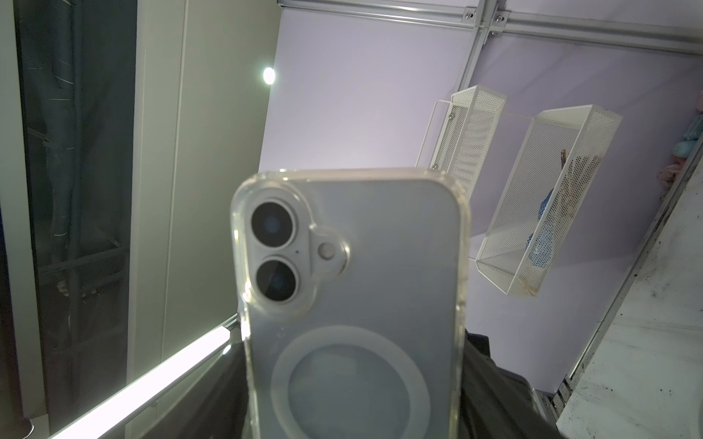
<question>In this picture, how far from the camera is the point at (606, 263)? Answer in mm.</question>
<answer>526</answer>
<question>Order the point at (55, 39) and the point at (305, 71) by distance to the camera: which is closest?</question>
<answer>point at (305, 71)</answer>
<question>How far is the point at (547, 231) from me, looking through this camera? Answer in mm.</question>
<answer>449</answer>
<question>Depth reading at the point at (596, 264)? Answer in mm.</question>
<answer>533</answer>
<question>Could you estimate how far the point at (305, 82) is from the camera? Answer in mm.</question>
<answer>727</answer>
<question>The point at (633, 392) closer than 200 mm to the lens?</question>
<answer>nope</answer>
